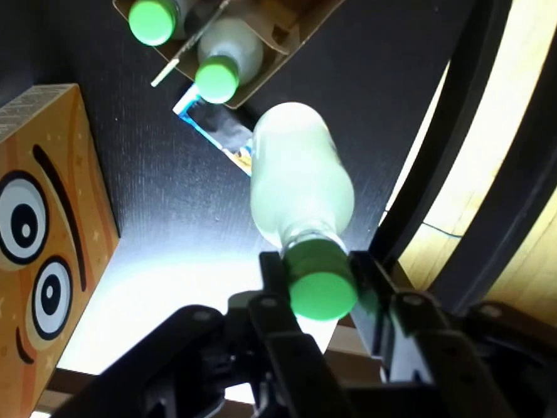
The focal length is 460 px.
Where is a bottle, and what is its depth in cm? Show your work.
Pixel: (302, 187)
Edges: (251, 213), (352, 209)
Apparent span = sqrt((352 - 251)^2 + (213 - 209)^2) = 101 px
Physical span ≈ 4.3 cm
Distance from the camera = focal length * physical span / apparent span = 460 * 4.3 / 101 = 19.6 cm
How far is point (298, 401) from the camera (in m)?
0.083
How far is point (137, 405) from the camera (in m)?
0.089
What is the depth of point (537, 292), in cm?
146.9
